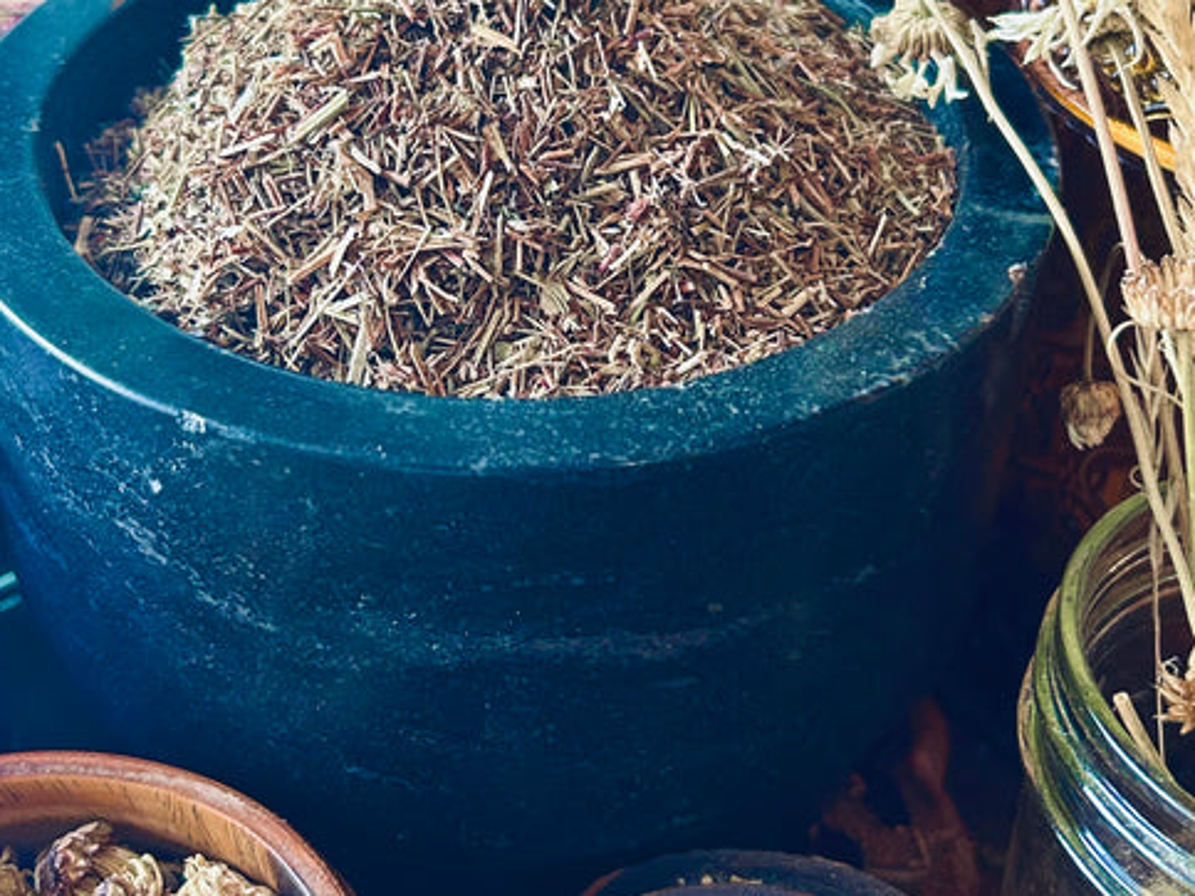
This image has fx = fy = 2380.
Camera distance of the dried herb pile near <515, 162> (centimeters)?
Somewhere near 32.2 centimeters.
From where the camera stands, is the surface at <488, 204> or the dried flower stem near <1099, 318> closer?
The dried flower stem near <1099, 318>, I think.
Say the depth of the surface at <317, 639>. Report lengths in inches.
Close to 11.8 inches.
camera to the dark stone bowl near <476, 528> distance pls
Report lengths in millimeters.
Close to 285 millimeters.
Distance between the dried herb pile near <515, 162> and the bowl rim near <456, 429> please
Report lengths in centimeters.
Approximately 4.9 centimeters.
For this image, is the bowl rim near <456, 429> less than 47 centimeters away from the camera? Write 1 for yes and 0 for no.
1
